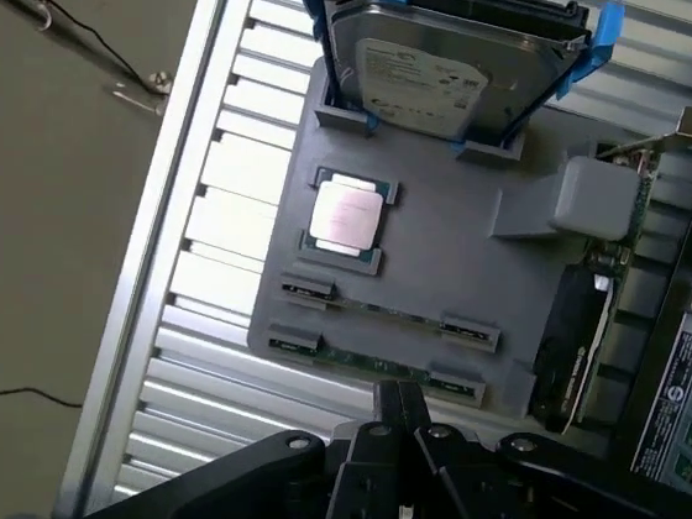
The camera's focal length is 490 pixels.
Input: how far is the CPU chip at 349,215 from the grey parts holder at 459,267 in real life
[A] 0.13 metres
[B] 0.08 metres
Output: [B]
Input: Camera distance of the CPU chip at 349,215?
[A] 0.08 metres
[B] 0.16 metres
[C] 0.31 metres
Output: [C]
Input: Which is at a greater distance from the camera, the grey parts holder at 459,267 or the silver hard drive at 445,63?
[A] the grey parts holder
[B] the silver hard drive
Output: [A]
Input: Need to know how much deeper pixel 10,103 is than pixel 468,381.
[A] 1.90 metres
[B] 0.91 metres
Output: [B]
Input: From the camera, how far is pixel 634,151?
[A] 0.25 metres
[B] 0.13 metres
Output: [A]
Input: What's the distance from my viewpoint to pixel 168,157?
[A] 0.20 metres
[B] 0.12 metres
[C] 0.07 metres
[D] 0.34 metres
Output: [D]
